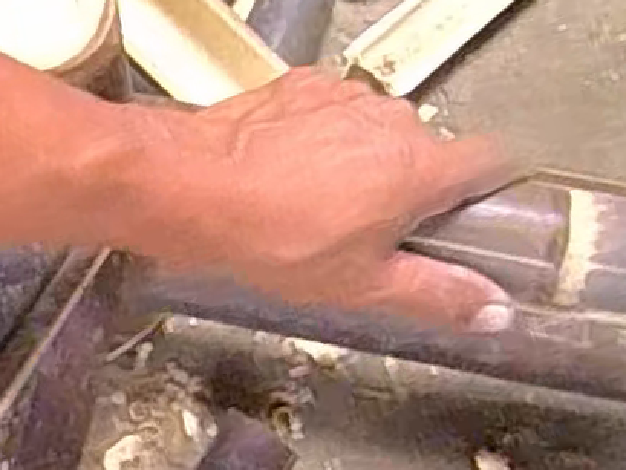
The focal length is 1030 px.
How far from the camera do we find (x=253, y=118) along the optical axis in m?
0.392

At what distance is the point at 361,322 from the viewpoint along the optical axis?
0.727m

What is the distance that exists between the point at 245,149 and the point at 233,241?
0.112 ft

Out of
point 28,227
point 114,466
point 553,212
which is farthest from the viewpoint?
point 114,466

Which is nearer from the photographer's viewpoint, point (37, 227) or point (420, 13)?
point (37, 227)

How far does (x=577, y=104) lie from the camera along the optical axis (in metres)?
0.915

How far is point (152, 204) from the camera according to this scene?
1.134 ft

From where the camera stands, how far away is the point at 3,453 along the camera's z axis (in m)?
0.402

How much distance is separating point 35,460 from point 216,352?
286mm

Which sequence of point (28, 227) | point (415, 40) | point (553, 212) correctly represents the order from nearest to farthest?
point (28, 227)
point (553, 212)
point (415, 40)

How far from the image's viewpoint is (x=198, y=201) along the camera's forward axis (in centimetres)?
35.5

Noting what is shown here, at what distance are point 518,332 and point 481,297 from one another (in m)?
0.311

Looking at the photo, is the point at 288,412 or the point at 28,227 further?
the point at 288,412

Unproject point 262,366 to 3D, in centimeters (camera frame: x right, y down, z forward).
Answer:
(-4.0, 10.4, 82.4)

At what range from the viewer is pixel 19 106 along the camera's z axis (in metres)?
0.312

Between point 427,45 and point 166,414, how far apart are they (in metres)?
0.389

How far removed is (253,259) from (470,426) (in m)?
0.486

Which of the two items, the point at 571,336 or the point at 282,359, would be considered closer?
the point at 571,336

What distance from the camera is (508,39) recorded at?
92.3 centimetres

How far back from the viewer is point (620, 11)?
36.94 inches

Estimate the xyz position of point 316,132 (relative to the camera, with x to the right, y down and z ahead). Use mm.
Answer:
(1, -39, 392)

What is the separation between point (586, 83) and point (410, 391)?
0.316 m

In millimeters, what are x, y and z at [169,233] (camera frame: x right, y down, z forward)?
(-51, -1, 362)
